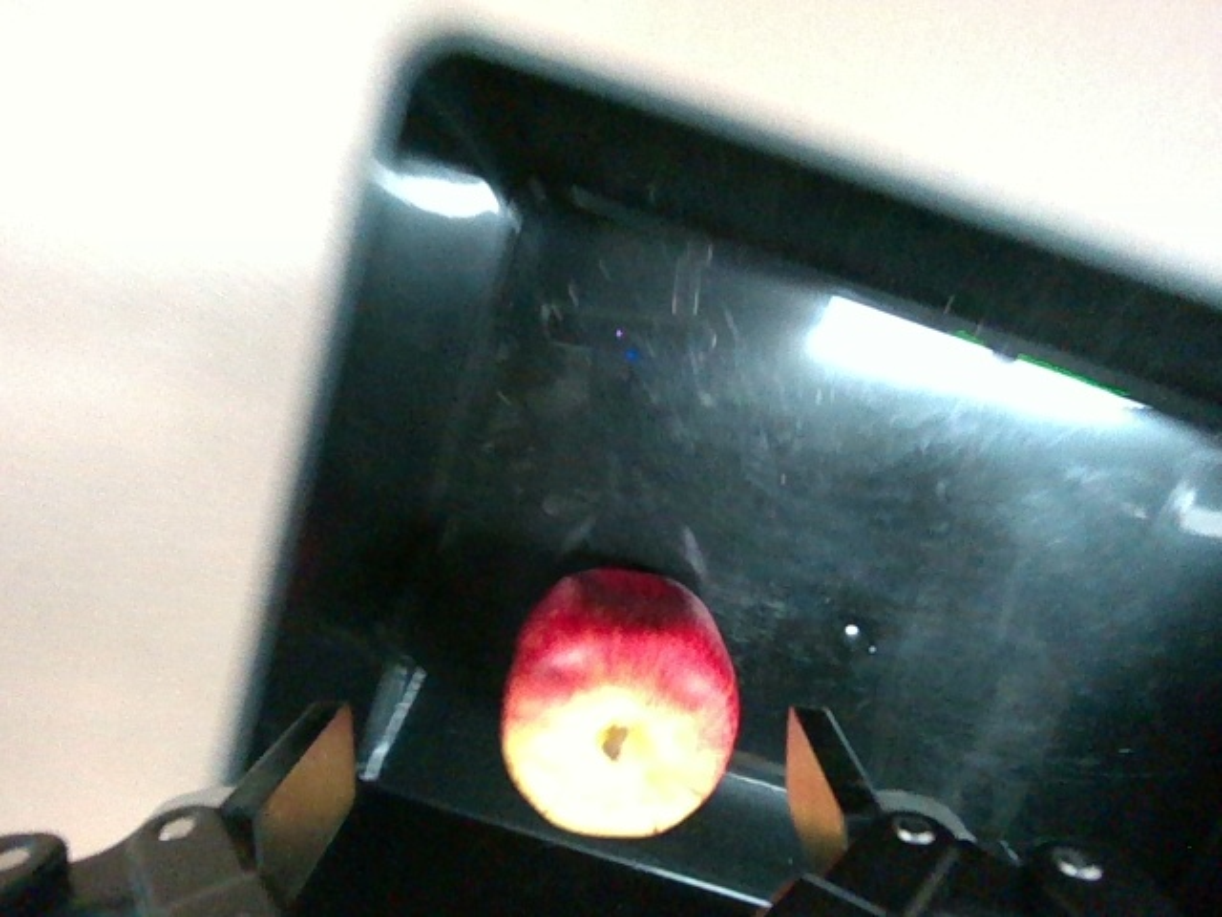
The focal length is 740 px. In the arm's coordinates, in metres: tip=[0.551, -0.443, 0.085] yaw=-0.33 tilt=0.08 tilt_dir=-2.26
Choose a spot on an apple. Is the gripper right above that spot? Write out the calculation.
Apple: pixel (621, 688)
Spot straight below the gripper: (578, 699)
Gap right in the picture ≈ 0.011 m
Gap up in the picture ≈ 0.003 m
Picture right, in the arm's axes = (cos(yaw), sin(yaw)) = (cos(-0.33), sin(-0.33)) = (0.946, -0.324)
Picture up, in the arm's axes = (-sin(yaw), cos(yaw)) = (0.324, 0.946)
Move = gap right × picture right + gap up × picture up = 0.011 × (0.946, -0.324) + 0.003 × (0.324, 0.946) = (0.011, -0.001) m
Goal = tip + move = (0.551, -0.443) + (0.011, -0.001) = (0.562, -0.444) m
Distance to move = √(0.011² + (-0.001)²) = 0.011 m
Lined up (within 0.02 m)? 0.011 < 0.02, so yes
